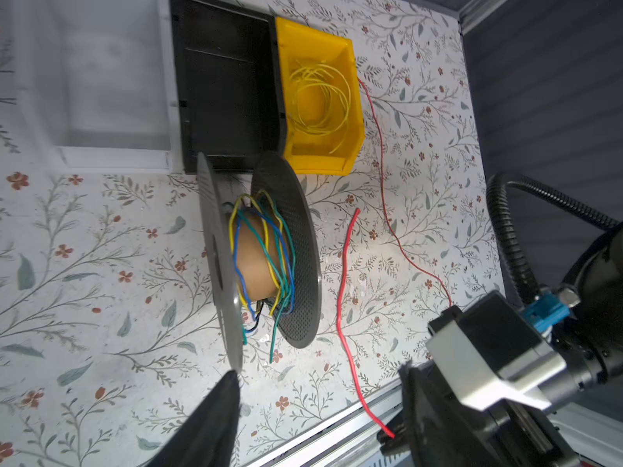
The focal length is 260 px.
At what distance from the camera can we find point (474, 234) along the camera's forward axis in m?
0.599

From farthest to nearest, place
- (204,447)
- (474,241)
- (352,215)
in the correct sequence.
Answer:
(474,241)
(352,215)
(204,447)

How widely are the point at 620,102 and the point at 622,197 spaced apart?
0.167 meters

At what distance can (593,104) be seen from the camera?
49.9 centimetres

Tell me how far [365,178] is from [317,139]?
11.3 centimetres

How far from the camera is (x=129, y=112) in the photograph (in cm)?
33.0

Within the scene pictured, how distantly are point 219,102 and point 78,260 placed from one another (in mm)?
251

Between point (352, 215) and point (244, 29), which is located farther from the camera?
point (352, 215)

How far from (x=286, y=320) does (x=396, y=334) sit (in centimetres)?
27.8

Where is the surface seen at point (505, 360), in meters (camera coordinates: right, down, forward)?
(0.084, 0.051, 0.110)

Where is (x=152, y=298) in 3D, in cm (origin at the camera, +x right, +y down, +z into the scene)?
(-19.3, 7.4, 32.7)

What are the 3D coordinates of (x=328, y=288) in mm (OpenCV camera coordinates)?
(29, 84, 428)

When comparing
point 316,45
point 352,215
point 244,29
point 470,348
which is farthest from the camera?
point 352,215

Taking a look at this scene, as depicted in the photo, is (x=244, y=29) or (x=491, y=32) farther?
(x=491, y=32)

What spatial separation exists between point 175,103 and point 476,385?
33.6cm

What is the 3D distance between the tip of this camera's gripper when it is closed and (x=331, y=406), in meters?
0.381

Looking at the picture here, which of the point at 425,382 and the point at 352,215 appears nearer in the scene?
the point at 425,382

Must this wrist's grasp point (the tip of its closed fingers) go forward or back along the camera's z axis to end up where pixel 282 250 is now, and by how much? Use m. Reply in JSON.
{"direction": "forward", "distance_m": 0.146}

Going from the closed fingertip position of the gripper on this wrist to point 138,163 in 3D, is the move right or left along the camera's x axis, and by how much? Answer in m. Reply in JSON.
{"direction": "left", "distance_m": 0.195}

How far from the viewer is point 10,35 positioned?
26.1cm

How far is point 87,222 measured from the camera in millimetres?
307

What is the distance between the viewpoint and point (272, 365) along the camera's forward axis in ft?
1.248

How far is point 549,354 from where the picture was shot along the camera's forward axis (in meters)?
0.105

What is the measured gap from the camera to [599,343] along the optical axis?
6.28 inches

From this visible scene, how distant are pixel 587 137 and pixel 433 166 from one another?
30.6 cm

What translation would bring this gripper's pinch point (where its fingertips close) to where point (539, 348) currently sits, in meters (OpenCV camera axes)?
(0.092, -0.006, 0.011)

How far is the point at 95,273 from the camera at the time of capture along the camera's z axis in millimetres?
306
